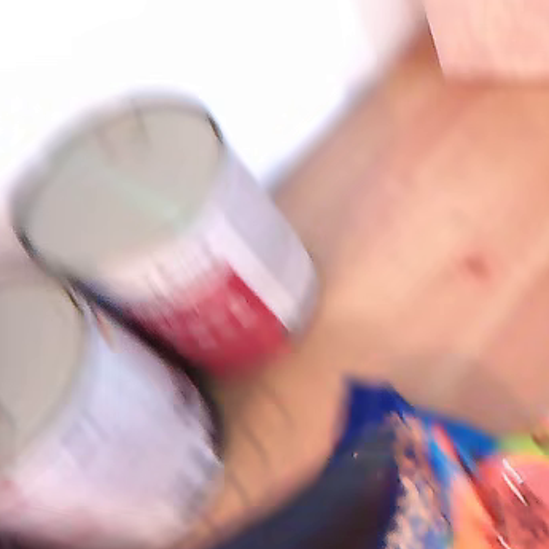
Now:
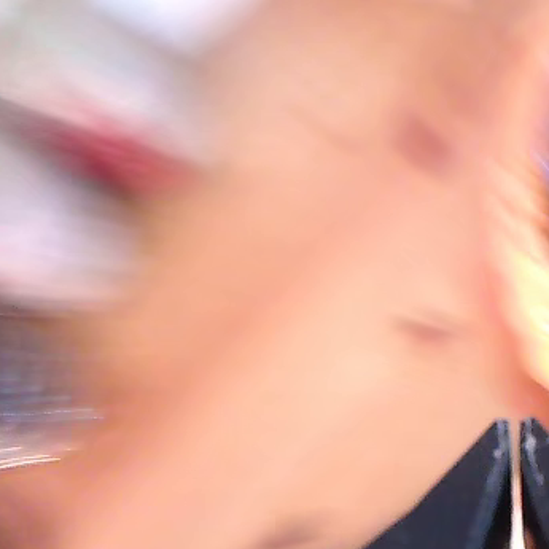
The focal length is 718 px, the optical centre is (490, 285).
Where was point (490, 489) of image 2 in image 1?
on the gripper
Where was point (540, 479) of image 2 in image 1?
on the gripper
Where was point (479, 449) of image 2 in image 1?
on the gripper
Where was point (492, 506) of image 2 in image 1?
on the gripper
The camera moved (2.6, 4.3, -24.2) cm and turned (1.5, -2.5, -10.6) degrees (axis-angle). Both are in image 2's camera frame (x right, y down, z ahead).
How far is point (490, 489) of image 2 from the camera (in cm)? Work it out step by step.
Same point in image 1: it moves with the camera, so can't triangulate
Estimated depth ~ 10.3 cm
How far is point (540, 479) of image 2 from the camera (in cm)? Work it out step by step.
Same point in image 1: it moves with the camera, so can't triangulate
Estimated depth ~ 10.6 cm
